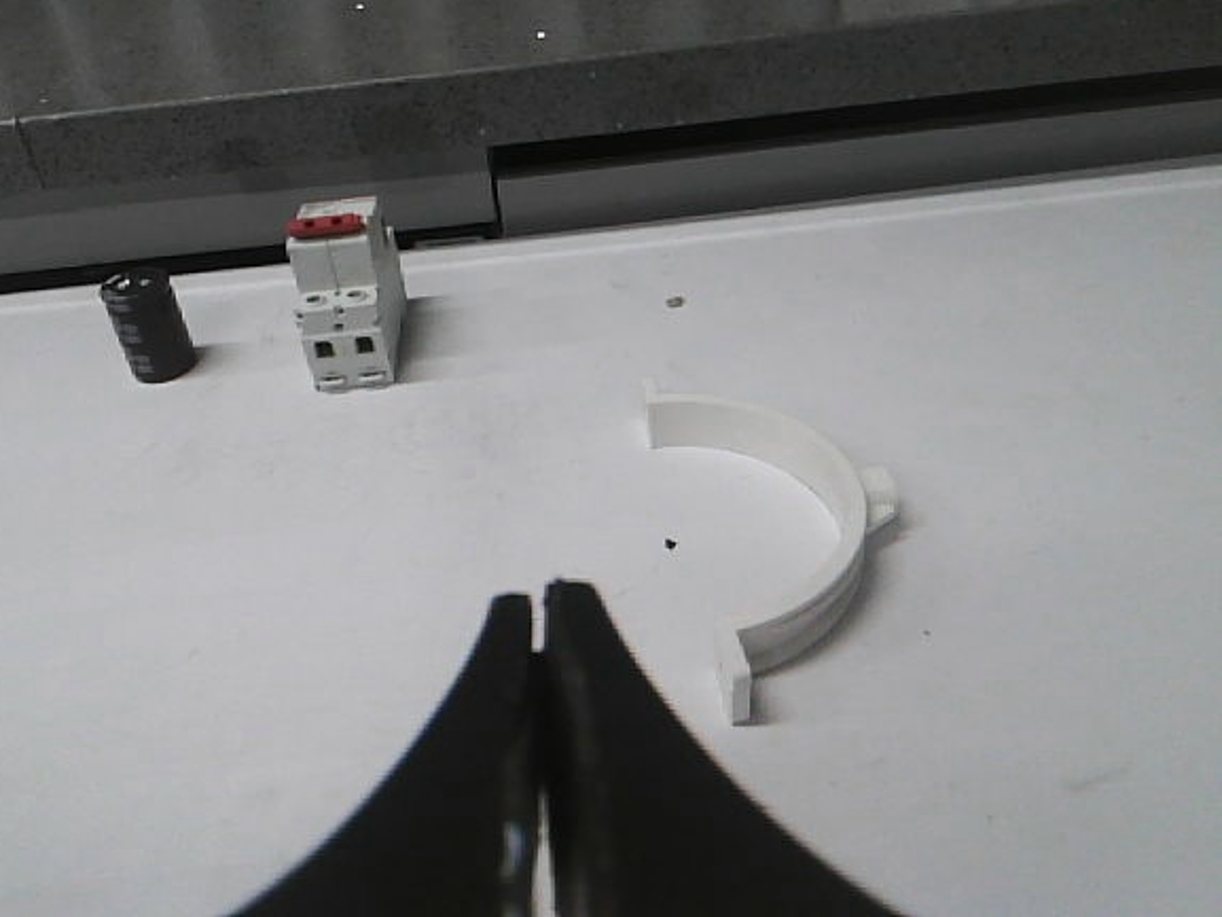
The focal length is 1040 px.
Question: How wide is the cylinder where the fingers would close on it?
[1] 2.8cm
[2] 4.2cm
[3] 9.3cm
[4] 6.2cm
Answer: 1

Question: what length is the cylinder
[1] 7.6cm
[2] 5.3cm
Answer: 2

